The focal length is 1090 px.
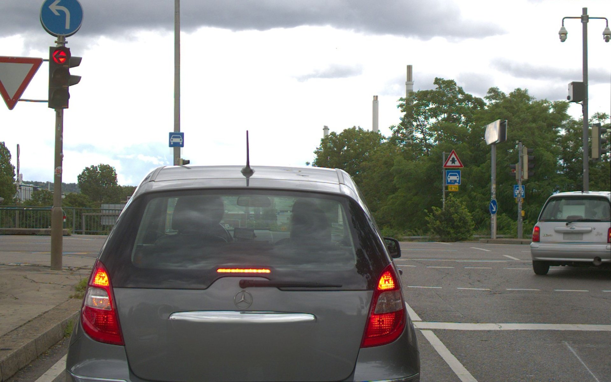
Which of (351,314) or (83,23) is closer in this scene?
(351,314)

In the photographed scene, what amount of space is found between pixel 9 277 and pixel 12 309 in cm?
341

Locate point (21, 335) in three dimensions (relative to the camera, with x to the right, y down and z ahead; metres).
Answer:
(-2.35, 1.22, 9.09)

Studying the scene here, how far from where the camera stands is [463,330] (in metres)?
11.2

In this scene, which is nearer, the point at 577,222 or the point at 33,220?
the point at 577,222

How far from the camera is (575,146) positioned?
54.4 metres

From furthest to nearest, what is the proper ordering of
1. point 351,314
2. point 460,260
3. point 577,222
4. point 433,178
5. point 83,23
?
point 433,178 → point 460,260 → point 577,222 → point 83,23 → point 351,314

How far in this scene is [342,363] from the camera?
510 centimetres

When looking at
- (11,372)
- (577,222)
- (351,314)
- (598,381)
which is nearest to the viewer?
(351,314)

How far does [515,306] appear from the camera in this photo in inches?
530

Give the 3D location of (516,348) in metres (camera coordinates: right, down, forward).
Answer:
(1.95, 1.47, 9.97)

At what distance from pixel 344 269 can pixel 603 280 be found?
1347 centimetres

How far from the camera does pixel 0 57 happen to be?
15.0 meters

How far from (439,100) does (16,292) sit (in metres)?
62.3

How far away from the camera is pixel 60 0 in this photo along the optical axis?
15.3 meters

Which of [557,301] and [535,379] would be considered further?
[557,301]

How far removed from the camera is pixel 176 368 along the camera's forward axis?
16.3 ft

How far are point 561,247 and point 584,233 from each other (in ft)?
1.39

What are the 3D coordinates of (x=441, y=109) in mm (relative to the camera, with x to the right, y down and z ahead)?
(9197, -5111, 72525)

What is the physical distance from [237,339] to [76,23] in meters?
11.1

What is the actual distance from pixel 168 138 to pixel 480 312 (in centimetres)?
3166

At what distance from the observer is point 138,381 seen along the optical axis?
5.07 metres

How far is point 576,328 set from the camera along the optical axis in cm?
1147
